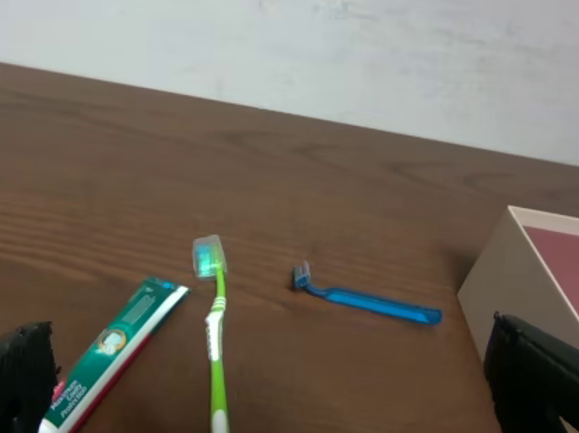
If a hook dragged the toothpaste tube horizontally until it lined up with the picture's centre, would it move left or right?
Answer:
right
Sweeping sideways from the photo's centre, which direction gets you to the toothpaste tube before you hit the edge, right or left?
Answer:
left
